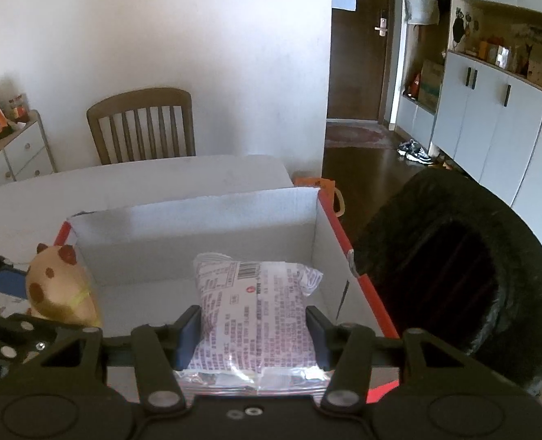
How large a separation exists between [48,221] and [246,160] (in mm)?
401

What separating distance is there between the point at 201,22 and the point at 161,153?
582mm

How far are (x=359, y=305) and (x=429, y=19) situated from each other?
2.888 metres

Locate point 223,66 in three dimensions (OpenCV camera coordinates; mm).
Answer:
(-178, -605, 1067)

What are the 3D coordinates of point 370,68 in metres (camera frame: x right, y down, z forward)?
(0.976, -1.486, 2.585)

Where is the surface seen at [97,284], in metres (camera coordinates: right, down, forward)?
(-0.215, 0.078, 0.328)

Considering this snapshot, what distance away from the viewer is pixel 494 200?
1.398 ft

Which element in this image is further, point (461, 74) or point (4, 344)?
point (461, 74)

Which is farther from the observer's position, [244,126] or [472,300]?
[244,126]

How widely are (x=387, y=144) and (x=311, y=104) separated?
62.94 inches

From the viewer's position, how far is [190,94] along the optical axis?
111.8cm

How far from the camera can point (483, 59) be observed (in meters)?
1.498

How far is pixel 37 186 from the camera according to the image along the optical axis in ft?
1.779

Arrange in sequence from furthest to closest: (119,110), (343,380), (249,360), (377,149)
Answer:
(377,149)
(119,110)
(249,360)
(343,380)

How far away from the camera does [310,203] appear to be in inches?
12.54

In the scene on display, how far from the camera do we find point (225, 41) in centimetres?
100.5

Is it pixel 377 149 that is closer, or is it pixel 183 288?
pixel 183 288

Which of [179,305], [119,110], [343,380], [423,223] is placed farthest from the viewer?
[119,110]

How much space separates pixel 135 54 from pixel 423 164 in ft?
7.210

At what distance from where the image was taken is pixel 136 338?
7.9 centimetres

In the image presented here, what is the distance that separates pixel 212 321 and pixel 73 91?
1.333m

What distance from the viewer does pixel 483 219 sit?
41.4 cm

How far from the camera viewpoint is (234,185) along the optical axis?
51.6cm
